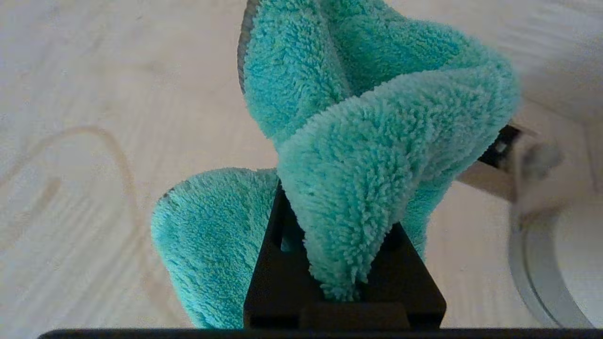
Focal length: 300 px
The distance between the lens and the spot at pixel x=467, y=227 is 33.4 cm.
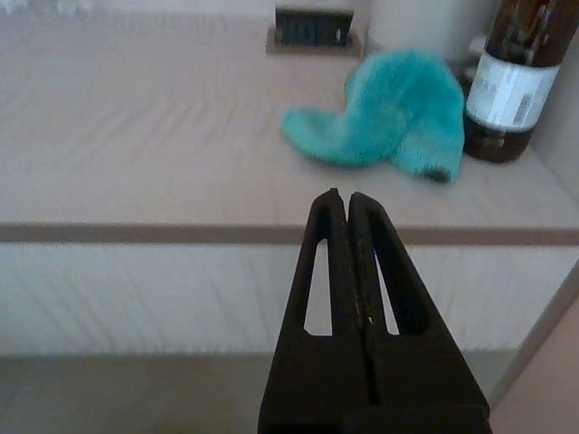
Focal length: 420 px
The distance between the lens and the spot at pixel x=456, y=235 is 31.4 cm.
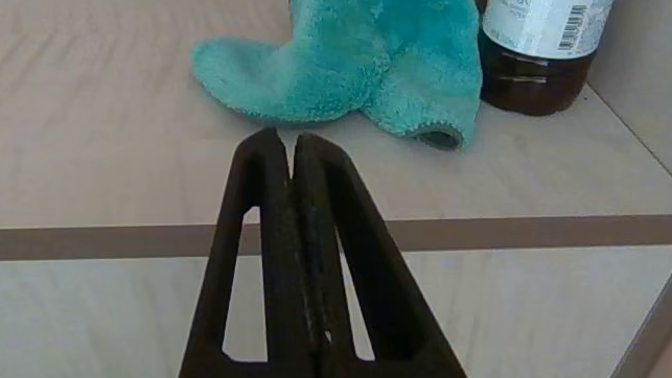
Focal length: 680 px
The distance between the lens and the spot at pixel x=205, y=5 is 49.9 cm.
